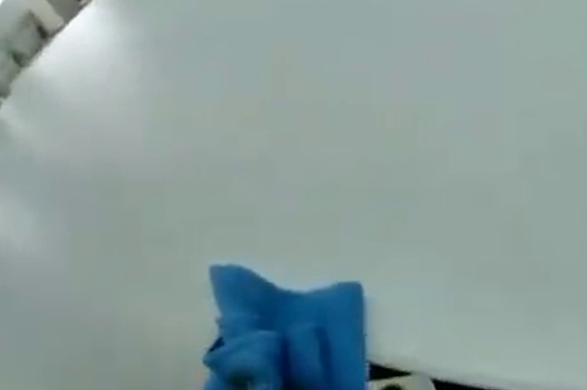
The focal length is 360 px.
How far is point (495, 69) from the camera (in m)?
0.161
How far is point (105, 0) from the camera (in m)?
0.526
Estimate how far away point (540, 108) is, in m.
0.139
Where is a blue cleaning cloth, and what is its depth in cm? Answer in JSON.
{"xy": [288, 342], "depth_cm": 11.0}
